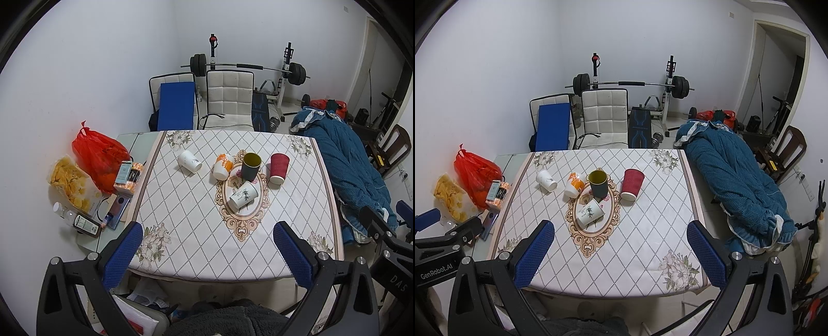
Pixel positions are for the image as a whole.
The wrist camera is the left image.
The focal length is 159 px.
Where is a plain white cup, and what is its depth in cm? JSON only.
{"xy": [190, 161], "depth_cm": 64.5}
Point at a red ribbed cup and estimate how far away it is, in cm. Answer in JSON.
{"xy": [278, 169], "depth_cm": 59.0}
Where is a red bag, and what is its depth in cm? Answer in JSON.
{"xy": [99, 155], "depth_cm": 56.9}
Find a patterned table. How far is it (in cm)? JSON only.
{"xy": [196, 215], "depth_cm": 57.5}
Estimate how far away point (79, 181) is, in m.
0.49
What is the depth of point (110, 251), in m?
0.07
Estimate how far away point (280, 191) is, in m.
0.61
